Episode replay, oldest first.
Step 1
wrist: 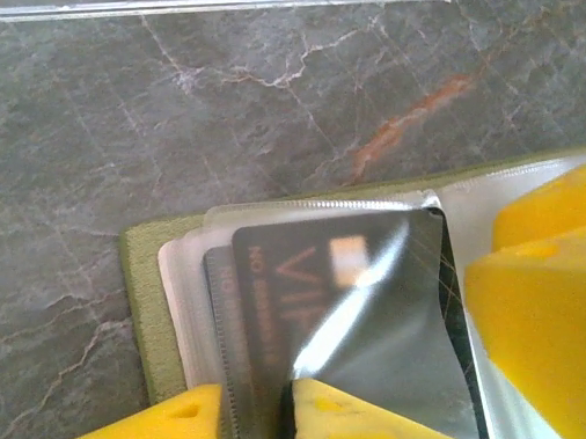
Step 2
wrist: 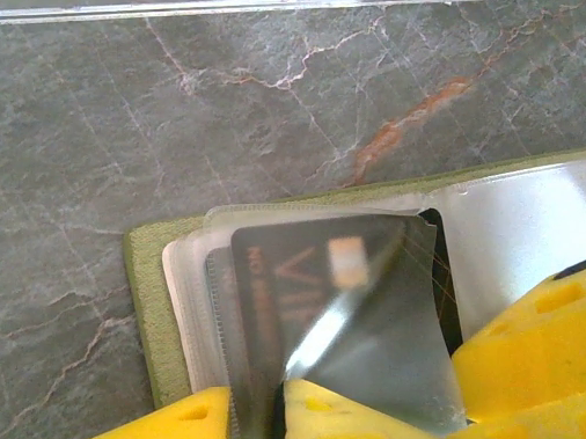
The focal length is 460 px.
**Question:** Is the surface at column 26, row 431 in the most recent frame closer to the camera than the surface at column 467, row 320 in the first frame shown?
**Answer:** yep

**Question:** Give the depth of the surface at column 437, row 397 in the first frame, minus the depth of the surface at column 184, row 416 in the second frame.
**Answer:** 3.5cm

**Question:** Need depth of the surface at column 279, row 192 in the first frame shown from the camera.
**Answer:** 11.5cm

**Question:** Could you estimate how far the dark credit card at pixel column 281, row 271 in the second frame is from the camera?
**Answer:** 10.4cm

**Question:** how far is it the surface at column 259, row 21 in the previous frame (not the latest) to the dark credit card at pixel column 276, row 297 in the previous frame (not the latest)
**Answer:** 7.4cm

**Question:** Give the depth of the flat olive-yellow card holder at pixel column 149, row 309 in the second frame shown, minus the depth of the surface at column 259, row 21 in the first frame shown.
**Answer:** -2.8cm

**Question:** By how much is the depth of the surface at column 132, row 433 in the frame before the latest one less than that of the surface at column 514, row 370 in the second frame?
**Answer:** 3.3cm

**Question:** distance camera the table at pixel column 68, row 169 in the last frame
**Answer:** 9.8cm

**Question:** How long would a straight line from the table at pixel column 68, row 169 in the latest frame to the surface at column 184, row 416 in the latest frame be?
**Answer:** 5.9cm

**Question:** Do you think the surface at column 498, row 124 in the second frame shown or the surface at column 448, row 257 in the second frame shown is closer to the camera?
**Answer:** the surface at column 448, row 257 in the second frame shown

